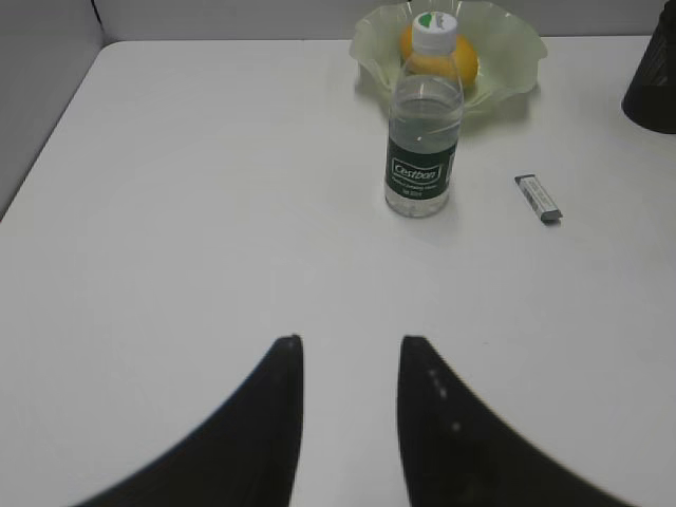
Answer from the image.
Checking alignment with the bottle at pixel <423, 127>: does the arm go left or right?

Hmm, right.

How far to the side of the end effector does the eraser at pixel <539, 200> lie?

17.8 cm right, approximately.

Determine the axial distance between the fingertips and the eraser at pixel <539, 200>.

Close to 35.7 cm.

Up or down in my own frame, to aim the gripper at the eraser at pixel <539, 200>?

Move the gripper down.

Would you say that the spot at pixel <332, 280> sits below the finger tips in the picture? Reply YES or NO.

NO.

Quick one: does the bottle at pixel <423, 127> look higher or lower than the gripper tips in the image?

The bottle at pixel <423, 127> is higher in the image.

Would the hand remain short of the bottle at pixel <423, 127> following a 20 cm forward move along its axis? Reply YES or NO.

YES

